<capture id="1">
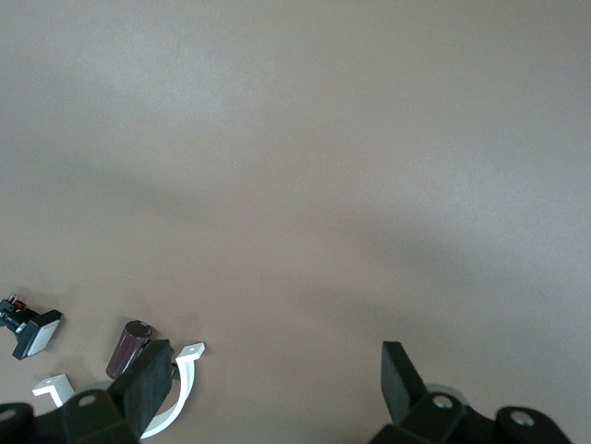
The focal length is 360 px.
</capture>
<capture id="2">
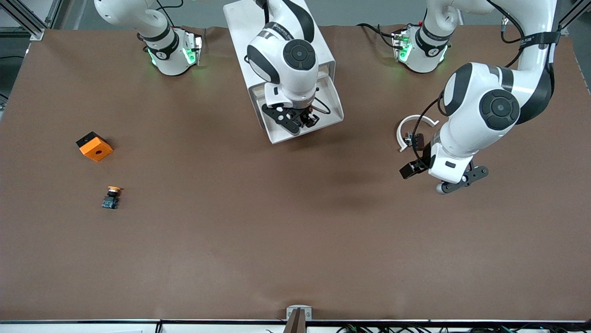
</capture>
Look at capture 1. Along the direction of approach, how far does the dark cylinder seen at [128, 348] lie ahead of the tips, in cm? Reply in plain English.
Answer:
About 21.7cm, forward only.
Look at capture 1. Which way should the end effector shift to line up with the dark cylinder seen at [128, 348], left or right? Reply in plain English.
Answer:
Left, as far as I can tell.
